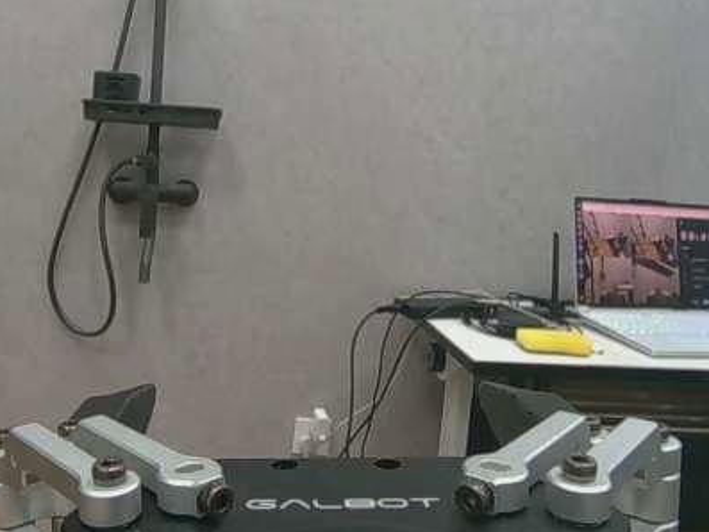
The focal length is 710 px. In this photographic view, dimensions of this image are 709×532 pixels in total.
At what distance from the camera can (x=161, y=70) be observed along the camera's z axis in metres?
1.411

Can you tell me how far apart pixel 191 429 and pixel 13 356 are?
1.422 ft

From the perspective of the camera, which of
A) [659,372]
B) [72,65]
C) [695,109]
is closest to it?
[659,372]

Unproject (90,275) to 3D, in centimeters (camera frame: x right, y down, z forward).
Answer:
(-58.3, 2.2, 150.6)

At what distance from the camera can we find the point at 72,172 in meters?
1.462

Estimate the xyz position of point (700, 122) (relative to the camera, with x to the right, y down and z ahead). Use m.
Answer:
(0.806, -0.338, 1.709)

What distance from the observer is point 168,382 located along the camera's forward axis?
1575 millimetres

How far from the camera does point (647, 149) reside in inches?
66.78

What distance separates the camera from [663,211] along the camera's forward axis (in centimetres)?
154.3

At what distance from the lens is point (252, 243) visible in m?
1.563

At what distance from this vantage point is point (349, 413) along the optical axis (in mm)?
1660

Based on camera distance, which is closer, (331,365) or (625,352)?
(625,352)

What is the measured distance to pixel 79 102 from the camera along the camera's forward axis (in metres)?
1.440

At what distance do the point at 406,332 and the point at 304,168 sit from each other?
1.454 feet

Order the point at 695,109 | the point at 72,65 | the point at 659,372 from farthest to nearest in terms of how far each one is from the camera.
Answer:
the point at 695,109
the point at 72,65
the point at 659,372

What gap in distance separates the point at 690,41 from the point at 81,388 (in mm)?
1603

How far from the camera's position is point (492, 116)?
161.6 centimetres

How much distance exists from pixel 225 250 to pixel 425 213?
18.18 inches

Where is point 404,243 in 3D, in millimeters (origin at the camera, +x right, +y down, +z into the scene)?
(111, -52, 1627)

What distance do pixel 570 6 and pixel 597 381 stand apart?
87.8 cm

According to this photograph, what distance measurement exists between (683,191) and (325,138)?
860mm

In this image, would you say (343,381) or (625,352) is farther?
(343,381)

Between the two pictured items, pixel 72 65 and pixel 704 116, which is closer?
pixel 72 65
